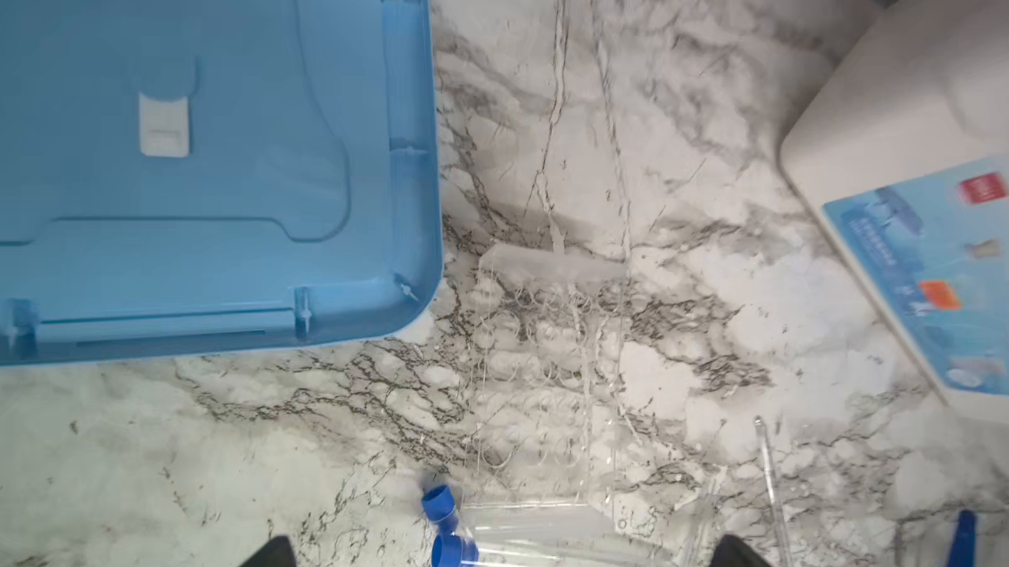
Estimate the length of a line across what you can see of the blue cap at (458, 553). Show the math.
Real size ≈ 2.2 cm
Edge pixels: (432, 553), (477, 553)
Size in the image = 477 - 432 = 45 px
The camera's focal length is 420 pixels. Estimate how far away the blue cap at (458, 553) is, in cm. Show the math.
Distance from the camera = focal length · real size / size in the image = 420 · 2.2 / 45 = 20.5 cm
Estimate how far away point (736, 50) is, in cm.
30.6
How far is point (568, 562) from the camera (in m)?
0.25
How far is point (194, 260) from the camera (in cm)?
19.4
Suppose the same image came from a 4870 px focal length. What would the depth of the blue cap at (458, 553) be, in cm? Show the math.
Distance from the camera = focal length · real size / size in the image = 4870 · 2.2 / 45 = 238.1 cm
